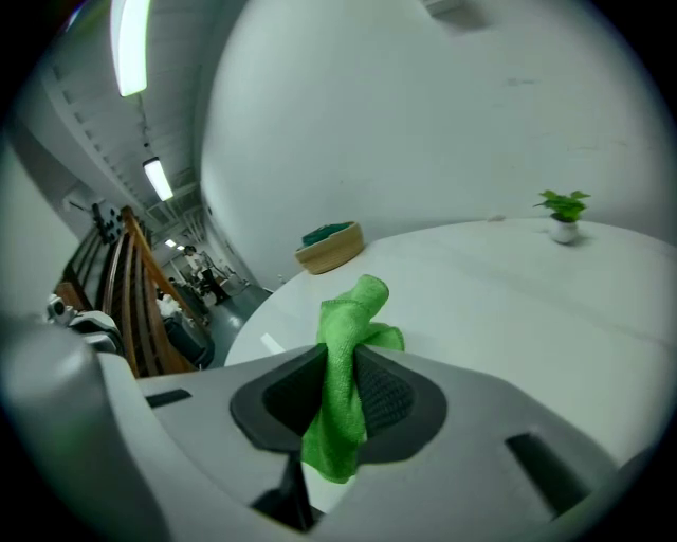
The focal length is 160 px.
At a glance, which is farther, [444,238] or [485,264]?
[444,238]

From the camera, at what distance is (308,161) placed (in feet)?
1.902

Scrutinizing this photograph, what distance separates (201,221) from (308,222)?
4.801 m

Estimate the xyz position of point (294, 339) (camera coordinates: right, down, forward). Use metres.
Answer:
(-0.082, 0.131, 0.266)

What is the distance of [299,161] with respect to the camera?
60.3cm

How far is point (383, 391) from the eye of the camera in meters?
0.068

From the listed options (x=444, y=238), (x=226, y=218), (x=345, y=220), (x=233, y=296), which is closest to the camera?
(x=444, y=238)

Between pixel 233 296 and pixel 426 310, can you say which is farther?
pixel 233 296

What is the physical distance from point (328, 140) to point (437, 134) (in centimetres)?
35.6

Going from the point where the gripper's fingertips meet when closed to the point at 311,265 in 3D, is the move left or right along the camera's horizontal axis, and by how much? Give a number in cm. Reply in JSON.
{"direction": "left", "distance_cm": 7.7}

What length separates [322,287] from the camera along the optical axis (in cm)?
39.5

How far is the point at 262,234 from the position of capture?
4.288 ft

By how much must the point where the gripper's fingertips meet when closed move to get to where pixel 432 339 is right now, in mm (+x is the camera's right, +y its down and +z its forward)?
(118, 35, 60)

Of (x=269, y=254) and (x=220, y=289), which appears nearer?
(x=269, y=254)

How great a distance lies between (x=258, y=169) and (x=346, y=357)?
1093mm

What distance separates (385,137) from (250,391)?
54.7 cm

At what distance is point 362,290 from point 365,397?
0.085 meters

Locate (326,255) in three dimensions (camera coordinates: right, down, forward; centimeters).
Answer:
(-3.9, -3.1, 44.3)

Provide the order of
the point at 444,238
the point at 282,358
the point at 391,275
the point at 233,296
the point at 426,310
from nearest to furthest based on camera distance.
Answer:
the point at 282,358, the point at 426,310, the point at 391,275, the point at 444,238, the point at 233,296

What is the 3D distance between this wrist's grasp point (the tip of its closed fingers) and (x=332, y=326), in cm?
1.1

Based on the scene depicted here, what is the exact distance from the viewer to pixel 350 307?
0.396 ft

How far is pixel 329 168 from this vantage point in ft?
1.783

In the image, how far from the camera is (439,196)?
37.5cm

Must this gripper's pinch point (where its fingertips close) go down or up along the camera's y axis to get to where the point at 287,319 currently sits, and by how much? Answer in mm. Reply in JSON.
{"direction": "down", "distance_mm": 63}

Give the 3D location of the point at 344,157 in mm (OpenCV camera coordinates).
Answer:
(14, -375, 481)

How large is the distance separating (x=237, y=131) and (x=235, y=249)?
2.221m

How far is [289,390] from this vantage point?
0.062 metres
